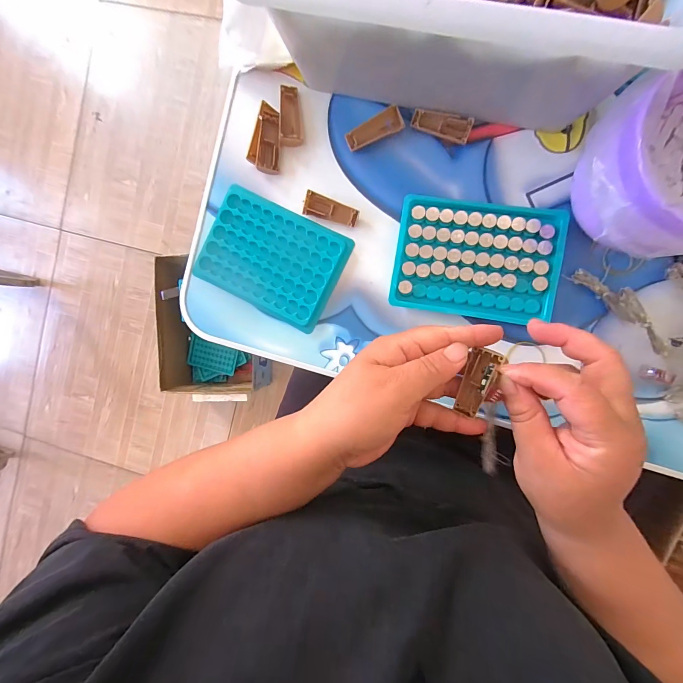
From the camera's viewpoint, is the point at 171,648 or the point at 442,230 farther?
the point at 442,230

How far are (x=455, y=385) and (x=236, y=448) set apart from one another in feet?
0.54

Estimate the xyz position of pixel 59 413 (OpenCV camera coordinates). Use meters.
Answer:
(-0.807, 0.207, 0.951)

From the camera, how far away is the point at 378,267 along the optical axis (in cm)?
30.1

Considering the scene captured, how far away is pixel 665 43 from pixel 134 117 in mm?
1102

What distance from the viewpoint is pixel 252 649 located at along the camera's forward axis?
0.15 m

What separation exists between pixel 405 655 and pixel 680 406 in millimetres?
285

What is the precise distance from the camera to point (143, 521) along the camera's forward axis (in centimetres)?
23.3

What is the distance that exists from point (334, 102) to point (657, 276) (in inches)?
12.27

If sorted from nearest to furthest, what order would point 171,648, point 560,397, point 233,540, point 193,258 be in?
point 171,648 → point 560,397 → point 233,540 → point 193,258

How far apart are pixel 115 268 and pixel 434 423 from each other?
97.3 centimetres

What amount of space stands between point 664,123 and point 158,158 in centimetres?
100.2

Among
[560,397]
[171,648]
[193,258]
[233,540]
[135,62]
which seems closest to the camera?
[171,648]

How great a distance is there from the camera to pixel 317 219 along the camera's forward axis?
0.988 feet

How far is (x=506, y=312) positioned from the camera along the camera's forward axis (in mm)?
281

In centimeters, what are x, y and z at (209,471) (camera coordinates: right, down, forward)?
(-9.5, 9.4, 24.0)

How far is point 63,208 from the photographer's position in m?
0.92

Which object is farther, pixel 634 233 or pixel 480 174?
pixel 480 174

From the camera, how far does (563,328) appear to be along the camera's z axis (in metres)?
0.21

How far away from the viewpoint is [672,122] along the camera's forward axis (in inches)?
9.13

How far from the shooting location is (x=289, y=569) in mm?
188

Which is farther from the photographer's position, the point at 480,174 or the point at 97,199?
the point at 97,199

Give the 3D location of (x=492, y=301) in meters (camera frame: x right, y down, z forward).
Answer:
(0.127, -0.034, 0.280)
